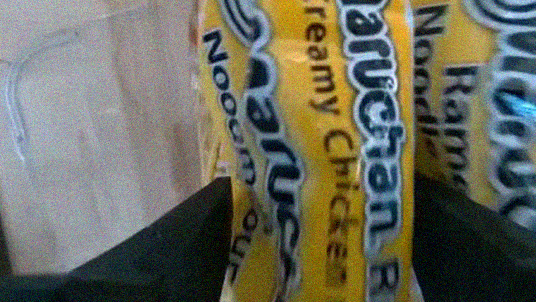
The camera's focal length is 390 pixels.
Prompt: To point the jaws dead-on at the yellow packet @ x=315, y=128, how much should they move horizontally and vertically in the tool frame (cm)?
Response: 0 to the left, then 3 up

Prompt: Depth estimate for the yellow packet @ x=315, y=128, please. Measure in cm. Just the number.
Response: 7

